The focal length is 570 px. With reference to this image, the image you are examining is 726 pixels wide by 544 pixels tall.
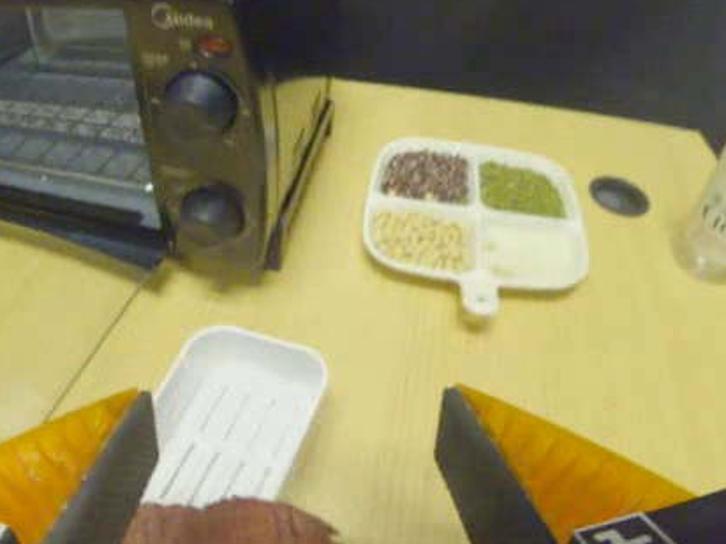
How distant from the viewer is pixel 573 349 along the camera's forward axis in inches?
12.65

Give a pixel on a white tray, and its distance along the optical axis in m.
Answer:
[240,409], 0.271 m

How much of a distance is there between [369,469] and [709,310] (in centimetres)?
26.4

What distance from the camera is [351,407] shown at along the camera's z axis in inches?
11.24

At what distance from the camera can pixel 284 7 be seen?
26.5 centimetres

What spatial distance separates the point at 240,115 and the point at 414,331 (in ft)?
0.557

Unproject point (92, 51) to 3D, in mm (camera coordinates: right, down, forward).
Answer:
(-261, -237, 462)

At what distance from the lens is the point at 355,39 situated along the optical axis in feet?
1.932

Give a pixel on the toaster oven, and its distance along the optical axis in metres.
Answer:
(81, 101), 0.404 metres

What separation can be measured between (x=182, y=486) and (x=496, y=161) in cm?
33.5

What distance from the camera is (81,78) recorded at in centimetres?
42.8

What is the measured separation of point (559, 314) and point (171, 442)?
0.782 ft

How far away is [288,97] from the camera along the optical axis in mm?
304

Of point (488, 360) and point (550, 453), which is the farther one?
point (488, 360)

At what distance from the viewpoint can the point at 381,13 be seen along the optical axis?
563 millimetres

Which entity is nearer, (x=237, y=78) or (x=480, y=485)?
(x=480, y=485)

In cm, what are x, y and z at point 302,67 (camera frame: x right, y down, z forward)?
(-3.7, -14.5, 33.0)

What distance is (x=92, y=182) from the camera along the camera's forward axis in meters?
0.341

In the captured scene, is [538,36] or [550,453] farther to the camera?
[538,36]
